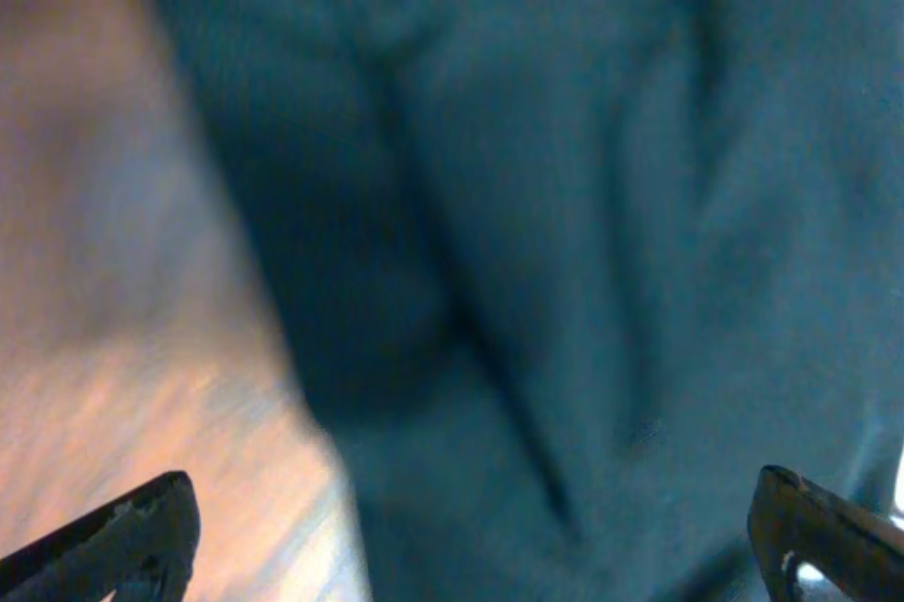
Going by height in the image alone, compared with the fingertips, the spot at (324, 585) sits lower.
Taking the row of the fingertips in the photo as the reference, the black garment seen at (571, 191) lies above it.
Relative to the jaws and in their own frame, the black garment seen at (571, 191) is 3 cm to the right, 3 cm up and 11 cm forward.
